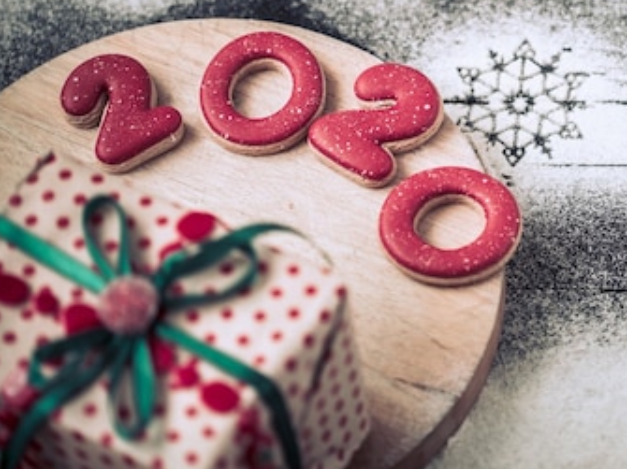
(1) In the real world, how wide is the gingerbread cookie at (450, 258)? [centimeters] A rough figure will do.
Solution: Somewhere near 5 cm.
(2) If I'm looking through this camera, how far away is the gingerbread cookie at (450, 258)? [centimeters] A rough figure will do.
Solution: Approximately 70 cm.
(3) Not the pixel distance, the real one: how far is the red gingerbread number 2 at (380, 124) from the gingerbread cookie at (450, 258)? [centimeters] A rough figure will do.
Solution: They're about 7 cm apart.
